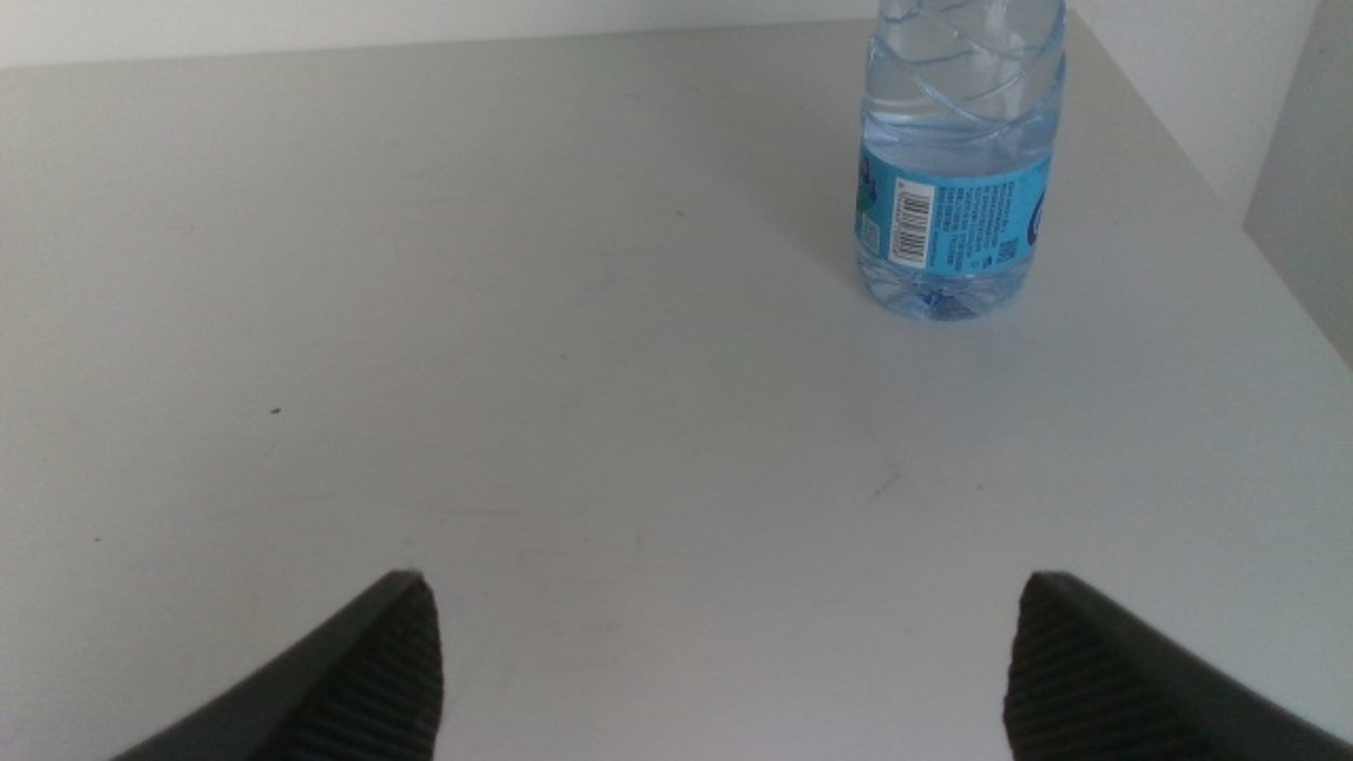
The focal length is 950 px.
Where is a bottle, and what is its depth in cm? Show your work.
Location: (965, 75)
Endpoints: (862, 150), (1050, 163)
Span in the image = √((1050 - 862)² + (163 - 150)²) = 188 px
Real span ≈ 6.0 cm
Distance = focal length × real span / span in the image = 950 × 6.0 / 188 = 30.3 cm
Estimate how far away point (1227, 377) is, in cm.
31.9
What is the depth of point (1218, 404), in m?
0.309
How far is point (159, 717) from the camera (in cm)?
24.8
